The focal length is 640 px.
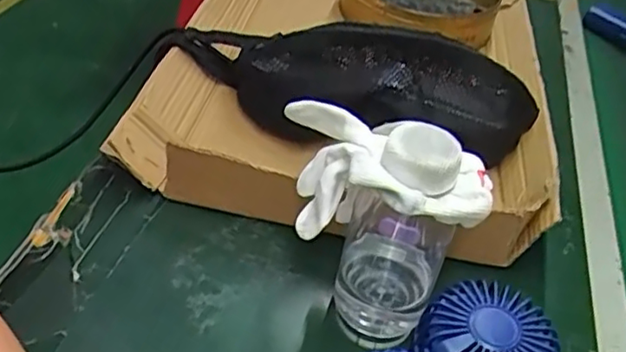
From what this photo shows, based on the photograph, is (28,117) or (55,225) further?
(28,117)

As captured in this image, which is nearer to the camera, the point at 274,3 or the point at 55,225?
the point at 55,225

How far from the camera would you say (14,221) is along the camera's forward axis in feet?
3.837

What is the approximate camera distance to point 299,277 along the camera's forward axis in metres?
0.457

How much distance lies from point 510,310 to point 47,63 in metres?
1.536

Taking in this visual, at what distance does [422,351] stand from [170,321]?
6.39 inches

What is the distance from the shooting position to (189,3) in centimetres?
138.9

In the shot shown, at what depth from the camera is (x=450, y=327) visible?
0.395 m

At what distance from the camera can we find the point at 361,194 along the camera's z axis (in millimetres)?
399

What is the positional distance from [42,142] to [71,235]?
1157mm

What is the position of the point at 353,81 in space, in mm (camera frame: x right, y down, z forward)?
(34, -81, 543)

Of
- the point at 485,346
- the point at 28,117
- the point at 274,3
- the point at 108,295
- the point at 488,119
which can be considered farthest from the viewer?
the point at 28,117

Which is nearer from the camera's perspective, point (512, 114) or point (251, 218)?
point (251, 218)

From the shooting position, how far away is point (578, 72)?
635mm

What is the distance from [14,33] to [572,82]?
1546 millimetres

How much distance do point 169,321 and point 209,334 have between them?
0.027 m

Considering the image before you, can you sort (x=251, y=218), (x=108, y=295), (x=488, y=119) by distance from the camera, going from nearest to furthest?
(x=108, y=295) < (x=251, y=218) < (x=488, y=119)

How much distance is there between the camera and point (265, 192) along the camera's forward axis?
1.507 feet

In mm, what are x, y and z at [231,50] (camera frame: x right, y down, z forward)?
(-79, -123, 622)

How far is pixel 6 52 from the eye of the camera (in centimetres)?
167.1

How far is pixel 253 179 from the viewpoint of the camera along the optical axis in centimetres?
45.7

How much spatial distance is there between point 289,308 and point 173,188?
13.2 centimetres

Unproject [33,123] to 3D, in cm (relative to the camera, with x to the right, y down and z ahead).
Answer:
(-67.6, -12.7, 153.5)
